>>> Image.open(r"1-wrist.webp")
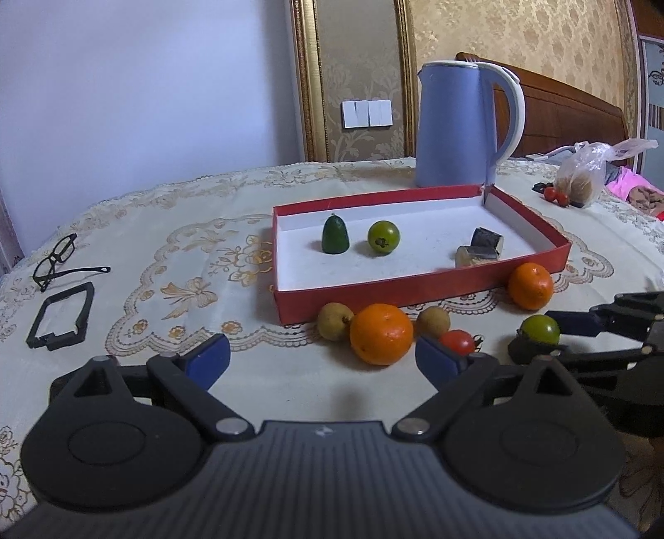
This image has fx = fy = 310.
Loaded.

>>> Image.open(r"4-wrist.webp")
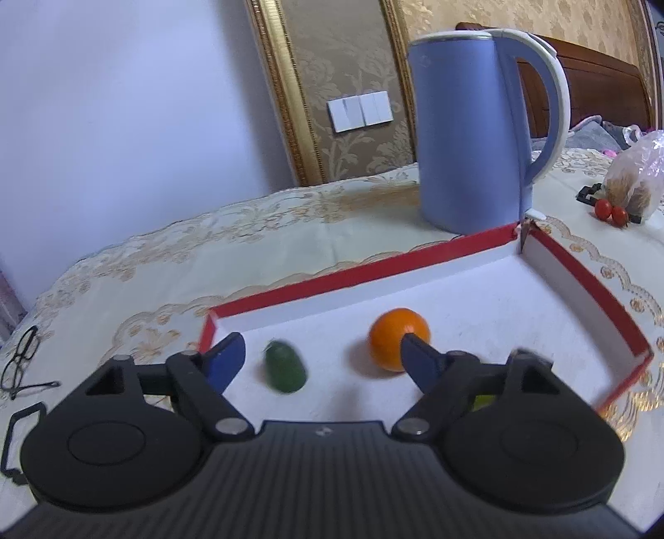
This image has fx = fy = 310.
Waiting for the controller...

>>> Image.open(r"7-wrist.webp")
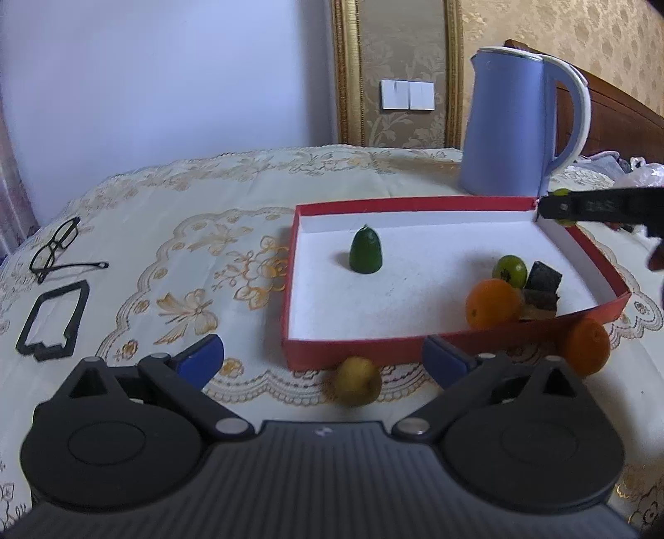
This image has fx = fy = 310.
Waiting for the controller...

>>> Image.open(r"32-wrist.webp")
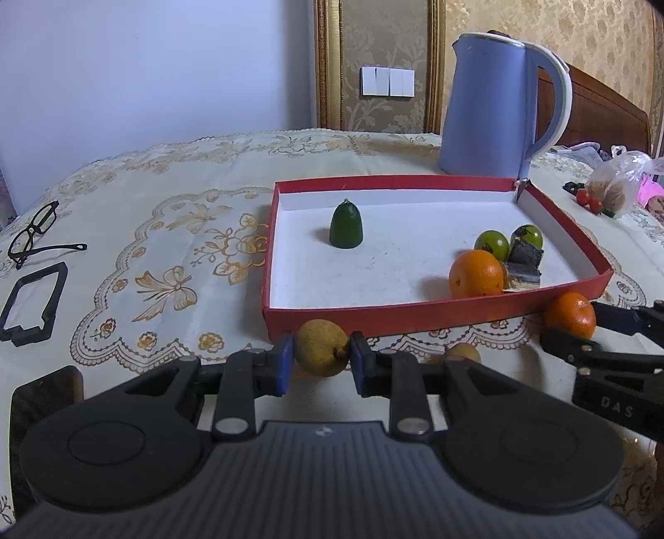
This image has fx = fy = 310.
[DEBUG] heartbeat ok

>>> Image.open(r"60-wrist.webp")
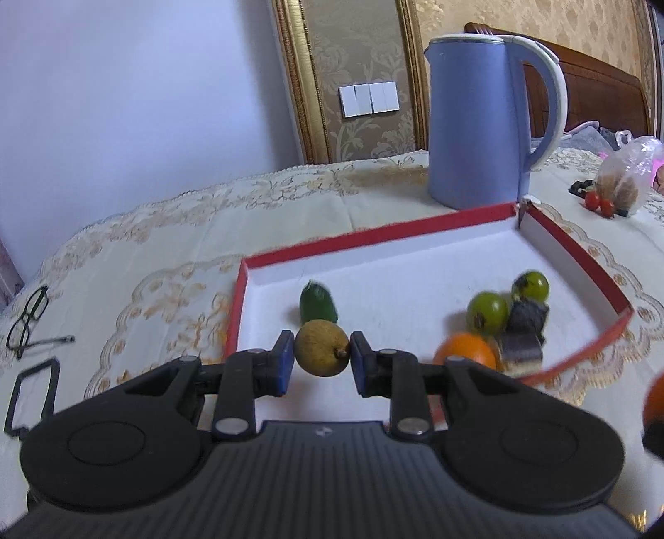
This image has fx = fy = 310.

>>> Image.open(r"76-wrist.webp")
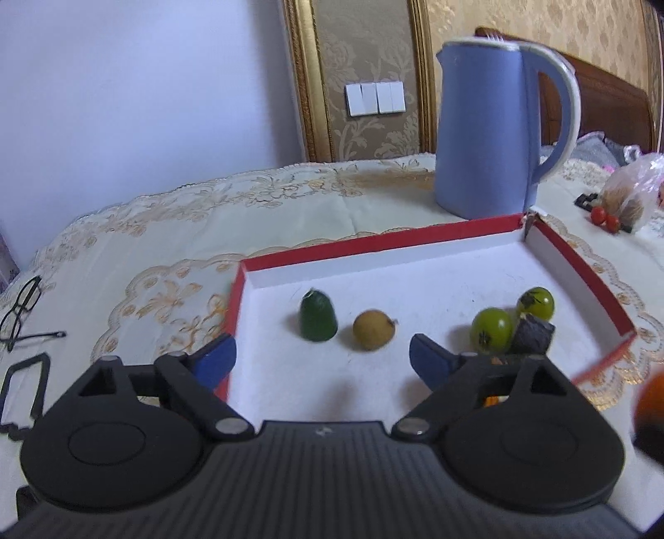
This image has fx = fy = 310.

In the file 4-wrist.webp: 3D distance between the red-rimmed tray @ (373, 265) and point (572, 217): 11.6 in
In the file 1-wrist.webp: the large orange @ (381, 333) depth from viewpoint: 7.5 in
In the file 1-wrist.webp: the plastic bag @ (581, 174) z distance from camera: 15.0 in
